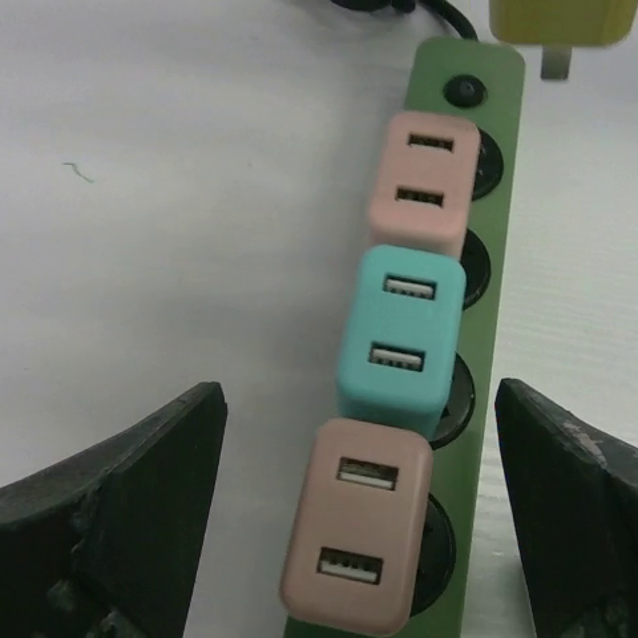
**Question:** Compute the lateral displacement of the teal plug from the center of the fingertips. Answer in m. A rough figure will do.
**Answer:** right by 0.01 m

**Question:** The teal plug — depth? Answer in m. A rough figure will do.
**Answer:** 0.13 m

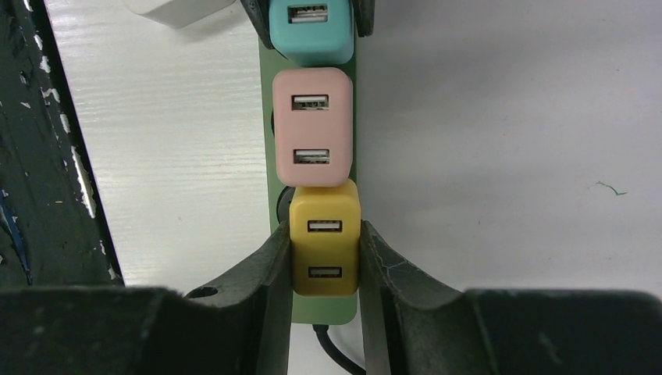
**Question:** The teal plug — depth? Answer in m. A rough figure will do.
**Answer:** 0.10 m

